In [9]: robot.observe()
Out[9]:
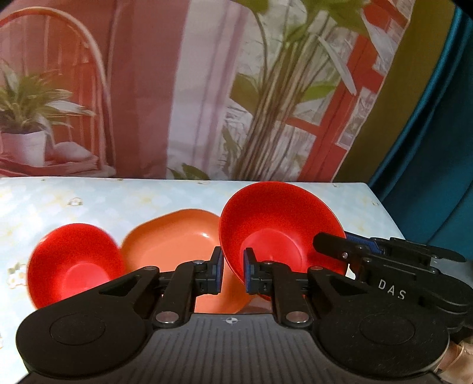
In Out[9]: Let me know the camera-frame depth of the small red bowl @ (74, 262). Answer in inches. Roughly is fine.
approx. 8 inches
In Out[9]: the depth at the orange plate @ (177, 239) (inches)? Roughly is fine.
approx. 11 inches
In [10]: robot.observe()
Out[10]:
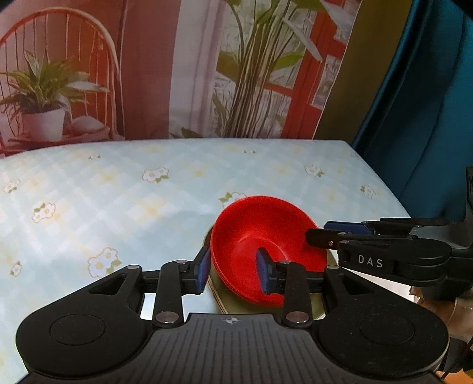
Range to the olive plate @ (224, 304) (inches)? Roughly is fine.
approx. 8 inches
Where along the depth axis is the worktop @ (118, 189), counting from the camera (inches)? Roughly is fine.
approx. 13 inches
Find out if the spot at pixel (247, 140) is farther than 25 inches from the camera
no
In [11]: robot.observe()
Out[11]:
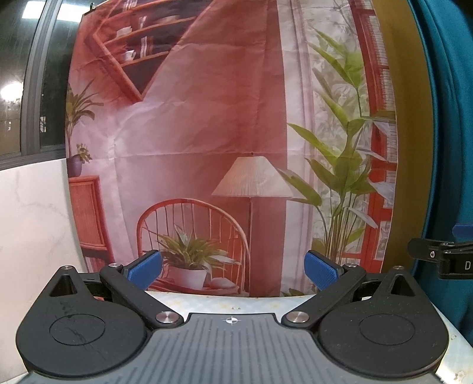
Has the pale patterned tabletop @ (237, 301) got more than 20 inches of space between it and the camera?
yes
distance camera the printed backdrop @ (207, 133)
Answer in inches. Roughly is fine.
approx. 26 inches
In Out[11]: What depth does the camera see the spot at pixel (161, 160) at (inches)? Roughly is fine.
approx. 27 inches
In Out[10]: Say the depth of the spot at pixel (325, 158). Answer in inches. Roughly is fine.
approx. 20 inches
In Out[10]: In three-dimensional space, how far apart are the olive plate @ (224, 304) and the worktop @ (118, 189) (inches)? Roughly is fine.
approx. 10 inches
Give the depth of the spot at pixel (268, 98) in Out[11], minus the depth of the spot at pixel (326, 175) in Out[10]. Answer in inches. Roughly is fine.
6 inches
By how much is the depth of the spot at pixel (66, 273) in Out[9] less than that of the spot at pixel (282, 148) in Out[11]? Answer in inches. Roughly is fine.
17 inches
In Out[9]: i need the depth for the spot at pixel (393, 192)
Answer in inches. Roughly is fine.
approx. 21 inches
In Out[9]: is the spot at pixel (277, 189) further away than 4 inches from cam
yes
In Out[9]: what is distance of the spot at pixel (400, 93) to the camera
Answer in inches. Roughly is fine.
approx. 16 inches
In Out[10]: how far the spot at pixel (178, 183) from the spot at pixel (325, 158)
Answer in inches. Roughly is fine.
approx. 14 inches
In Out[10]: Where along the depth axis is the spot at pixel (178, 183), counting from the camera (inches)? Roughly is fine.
approx. 14 inches
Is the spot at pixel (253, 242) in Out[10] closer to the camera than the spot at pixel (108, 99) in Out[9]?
yes
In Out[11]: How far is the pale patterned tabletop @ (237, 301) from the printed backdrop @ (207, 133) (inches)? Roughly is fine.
approx. 21 inches
